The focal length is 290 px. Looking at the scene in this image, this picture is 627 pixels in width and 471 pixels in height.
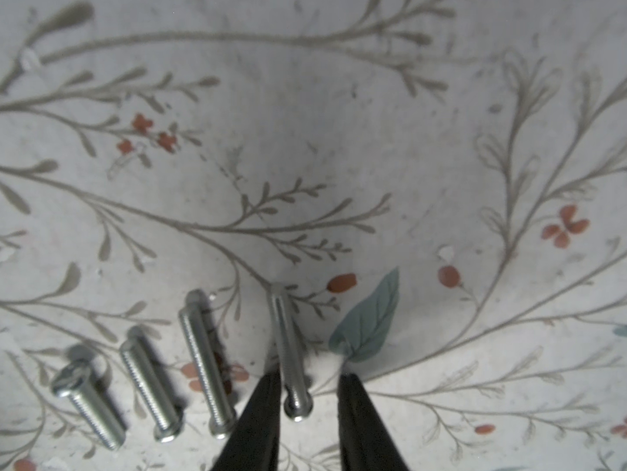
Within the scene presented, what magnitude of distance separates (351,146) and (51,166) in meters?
0.07

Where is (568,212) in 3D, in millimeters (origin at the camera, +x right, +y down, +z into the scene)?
(70, -6, 80)

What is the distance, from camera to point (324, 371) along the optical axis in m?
0.10

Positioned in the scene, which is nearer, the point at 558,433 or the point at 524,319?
the point at 524,319

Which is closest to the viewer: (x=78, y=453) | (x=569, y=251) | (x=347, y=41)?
(x=347, y=41)

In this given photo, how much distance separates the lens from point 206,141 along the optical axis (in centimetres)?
6.6

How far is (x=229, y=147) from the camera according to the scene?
67 mm

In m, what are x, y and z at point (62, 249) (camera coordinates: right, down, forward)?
(-0.064, 0.003, 0.074)

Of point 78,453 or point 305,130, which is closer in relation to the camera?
point 305,130

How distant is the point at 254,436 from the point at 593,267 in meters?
0.11

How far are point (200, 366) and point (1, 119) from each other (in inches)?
2.87

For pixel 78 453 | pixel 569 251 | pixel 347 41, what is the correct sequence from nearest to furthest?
1. pixel 347 41
2. pixel 569 251
3. pixel 78 453

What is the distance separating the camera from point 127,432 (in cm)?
10.4

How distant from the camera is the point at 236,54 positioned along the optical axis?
5.9 centimetres

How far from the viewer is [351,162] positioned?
0.230ft

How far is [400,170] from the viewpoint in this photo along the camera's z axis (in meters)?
0.07

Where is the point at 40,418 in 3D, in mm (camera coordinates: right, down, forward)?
(-90, 56, 98)

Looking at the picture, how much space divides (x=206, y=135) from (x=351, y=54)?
0.117 feet

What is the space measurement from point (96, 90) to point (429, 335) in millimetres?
107

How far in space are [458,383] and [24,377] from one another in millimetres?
140

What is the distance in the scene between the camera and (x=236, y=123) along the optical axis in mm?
65

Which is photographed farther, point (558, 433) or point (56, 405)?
point (558, 433)

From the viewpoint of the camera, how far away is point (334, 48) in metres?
0.06
